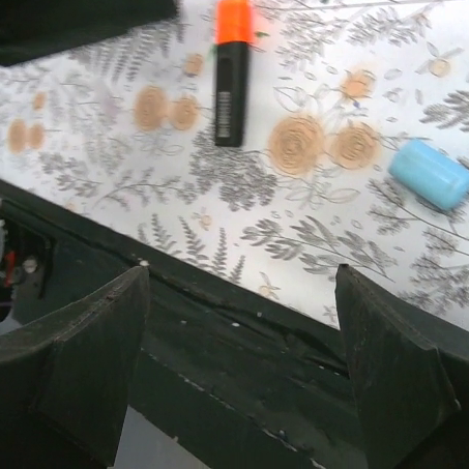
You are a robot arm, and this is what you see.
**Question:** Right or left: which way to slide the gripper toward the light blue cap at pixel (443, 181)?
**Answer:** Right

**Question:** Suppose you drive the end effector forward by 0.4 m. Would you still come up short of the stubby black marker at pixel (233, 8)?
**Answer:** Nope

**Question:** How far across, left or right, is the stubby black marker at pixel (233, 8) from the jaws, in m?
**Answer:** 0.009 m left

